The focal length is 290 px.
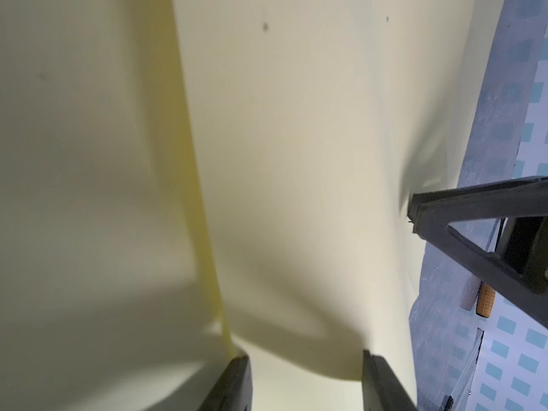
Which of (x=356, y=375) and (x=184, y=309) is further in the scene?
(x=356, y=375)

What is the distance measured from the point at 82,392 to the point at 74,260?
30 mm

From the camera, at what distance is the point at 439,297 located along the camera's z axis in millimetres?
263

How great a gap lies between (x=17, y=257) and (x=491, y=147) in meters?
0.366

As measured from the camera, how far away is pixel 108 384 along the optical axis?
0.231 ft

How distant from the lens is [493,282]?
0.440 ft

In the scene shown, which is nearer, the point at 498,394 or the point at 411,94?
the point at 411,94

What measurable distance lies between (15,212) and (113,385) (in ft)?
0.143

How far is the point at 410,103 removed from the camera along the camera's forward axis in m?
0.126

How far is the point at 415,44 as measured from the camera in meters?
0.116

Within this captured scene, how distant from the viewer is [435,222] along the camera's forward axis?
139 millimetres

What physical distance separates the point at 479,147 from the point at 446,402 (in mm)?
415

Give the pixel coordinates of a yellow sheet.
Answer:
(310, 190)

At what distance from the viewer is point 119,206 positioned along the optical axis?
64 millimetres

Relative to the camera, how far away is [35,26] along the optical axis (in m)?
0.051

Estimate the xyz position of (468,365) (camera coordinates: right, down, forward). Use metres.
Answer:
(0.387, 0.298, 0.516)

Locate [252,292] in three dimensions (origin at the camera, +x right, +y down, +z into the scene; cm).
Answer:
(-0.6, 2.7, 9.3)

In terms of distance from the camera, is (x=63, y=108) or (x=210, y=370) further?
(x=210, y=370)
